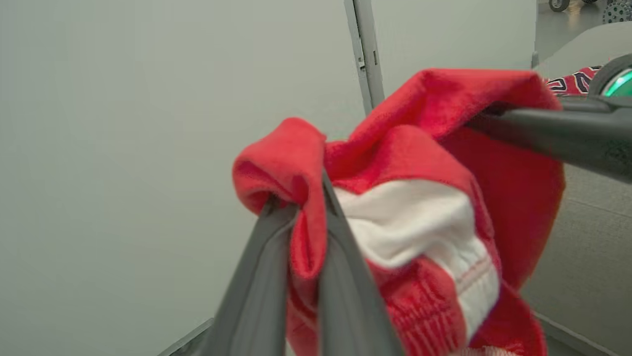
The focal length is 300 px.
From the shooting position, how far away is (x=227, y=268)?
0.653 m

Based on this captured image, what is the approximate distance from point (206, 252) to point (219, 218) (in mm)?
74

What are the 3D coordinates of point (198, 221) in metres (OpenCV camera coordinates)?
(-0.226, 0.084, 0.582)

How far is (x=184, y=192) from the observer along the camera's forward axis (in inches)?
21.55

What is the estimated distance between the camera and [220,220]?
24.07 inches

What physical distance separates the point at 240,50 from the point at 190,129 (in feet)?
0.560

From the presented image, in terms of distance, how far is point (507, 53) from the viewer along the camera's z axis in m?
1.093

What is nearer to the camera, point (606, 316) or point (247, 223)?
point (606, 316)

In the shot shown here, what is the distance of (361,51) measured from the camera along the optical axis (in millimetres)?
715

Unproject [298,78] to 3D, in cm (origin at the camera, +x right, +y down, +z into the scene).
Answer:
(-3.7, -21.0, 62.8)

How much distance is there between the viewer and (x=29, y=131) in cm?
37.9

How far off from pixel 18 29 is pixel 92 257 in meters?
0.355

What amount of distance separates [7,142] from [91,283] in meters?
0.262

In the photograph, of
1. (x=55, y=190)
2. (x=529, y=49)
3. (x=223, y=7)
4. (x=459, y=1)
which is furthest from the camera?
(x=529, y=49)

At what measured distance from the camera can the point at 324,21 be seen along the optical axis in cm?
62.7

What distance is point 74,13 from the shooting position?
0.370 m

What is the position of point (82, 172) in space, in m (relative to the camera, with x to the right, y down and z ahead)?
(-0.358, -0.007, 0.436)

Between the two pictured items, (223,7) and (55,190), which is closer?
(55,190)

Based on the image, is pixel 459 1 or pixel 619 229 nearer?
pixel 619 229

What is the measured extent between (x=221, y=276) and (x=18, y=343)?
34.6 cm

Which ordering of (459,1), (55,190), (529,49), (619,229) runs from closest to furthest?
(619,229) < (55,190) < (459,1) < (529,49)

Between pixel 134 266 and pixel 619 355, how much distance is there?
28.78 inches

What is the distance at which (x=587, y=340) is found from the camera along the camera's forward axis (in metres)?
0.438
